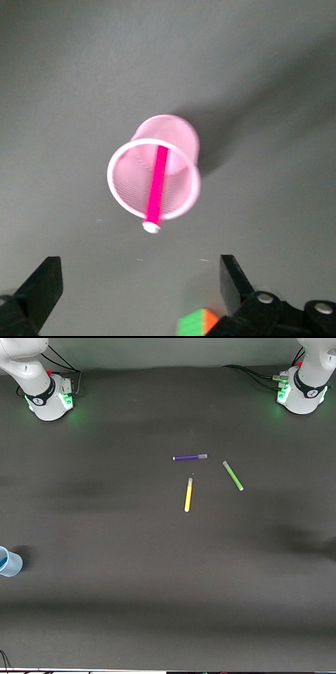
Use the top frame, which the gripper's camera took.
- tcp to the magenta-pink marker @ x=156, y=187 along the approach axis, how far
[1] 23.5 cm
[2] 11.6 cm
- 2
